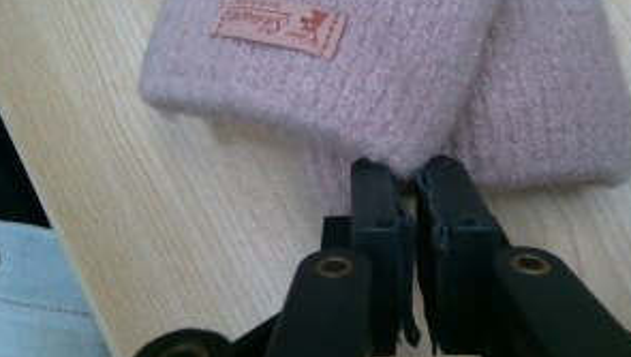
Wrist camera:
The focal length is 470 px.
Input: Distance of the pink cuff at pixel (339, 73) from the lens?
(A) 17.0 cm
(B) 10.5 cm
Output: B
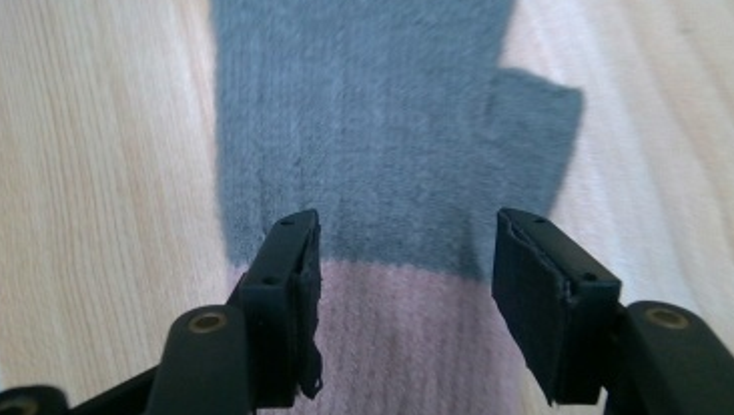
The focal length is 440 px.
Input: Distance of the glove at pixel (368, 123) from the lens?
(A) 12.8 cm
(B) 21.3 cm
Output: A
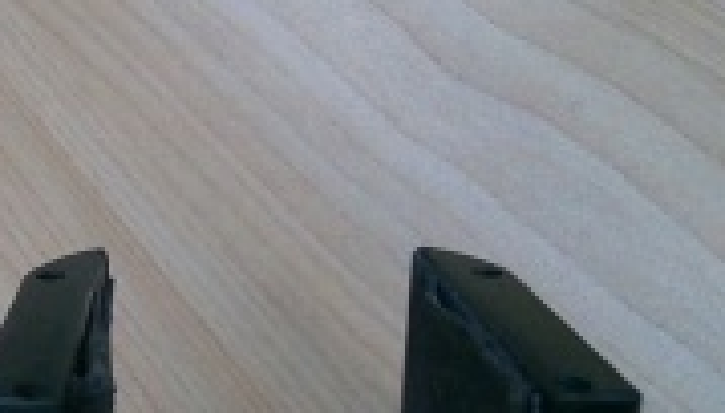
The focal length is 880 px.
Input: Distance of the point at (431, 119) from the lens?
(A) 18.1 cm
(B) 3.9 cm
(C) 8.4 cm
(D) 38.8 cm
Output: A
